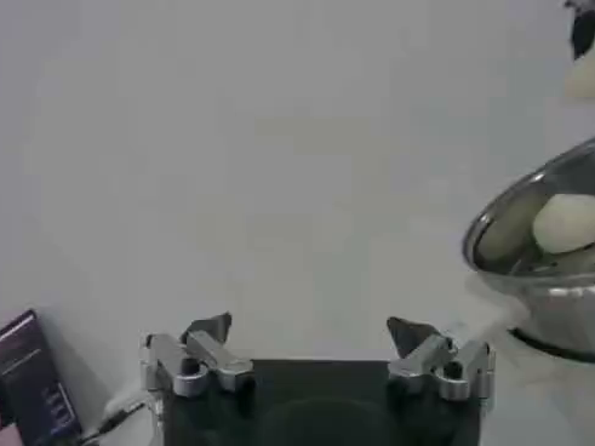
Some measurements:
<question>The spot at pixel (398,146) — depth?
[1] 24 cm
[2] 45 cm</question>
<answer>[2] 45 cm</answer>
<question>What is the distance between the camera and the spot at pixel (315,310)?
[1] 43 cm
[2] 206 cm
[3] 94 cm</question>
<answer>[1] 43 cm</answer>
<question>Depth of the spot at pixel (392,63) from the viewer?
[1] 19 cm
[2] 29 cm
[3] 44 cm</question>
<answer>[3] 44 cm</answer>
<question>How far off is the spot at pixel (24,281) from the spot at pixel (392,63)?
[1] 197 cm
[2] 49 cm
[3] 396 cm
[4] 98 cm</question>
<answer>[2] 49 cm</answer>
<question>Looking at this photo, what's the depth of the spot at pixel (67,166)?
[1] 97 cm
[2] 46 cm</question>
<answer>[2] 46 cm</answer>
<question>How far is the spot at pixel (447,139) from the spot at pixel (398,146)?
[1] 6 cm
[2] 11 cm</question>
<answer>[1] 6 cm</answer>
<question>What's the z-distance of the spot at pixel (447,139) from the camera?
[1] 124 cm
[2] 45 cm
[3] 75 cm</question>
<answer>[2] 45 cm</answer>
<question>At what distance from the camera does the spot at pixel (497,40) appear?
[1] 129 cm
[2] 44 cm
[3] 75 cm</question>
<answer>[2] 44 cm</answer>
